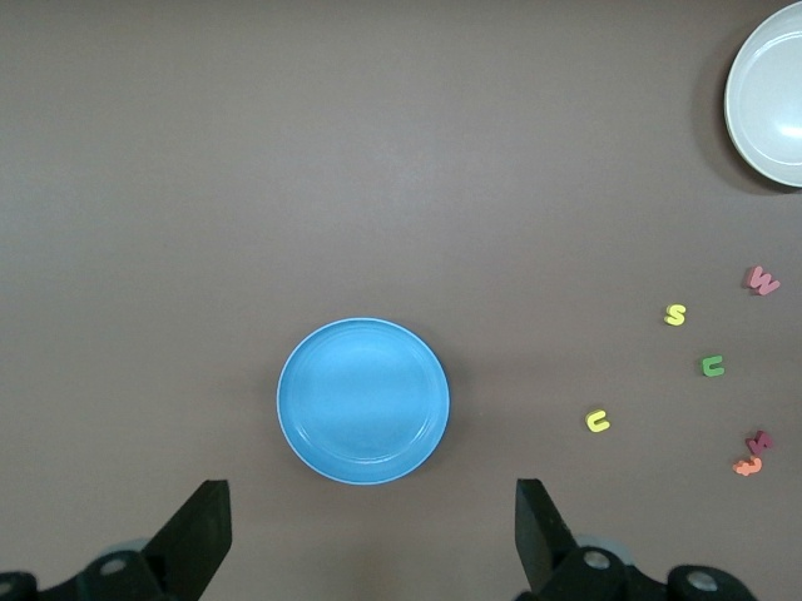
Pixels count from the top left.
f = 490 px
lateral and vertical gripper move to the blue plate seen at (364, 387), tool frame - Left by 3.9 cm, down by 6.9 cm
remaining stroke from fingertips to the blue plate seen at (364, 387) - 40.5 cm
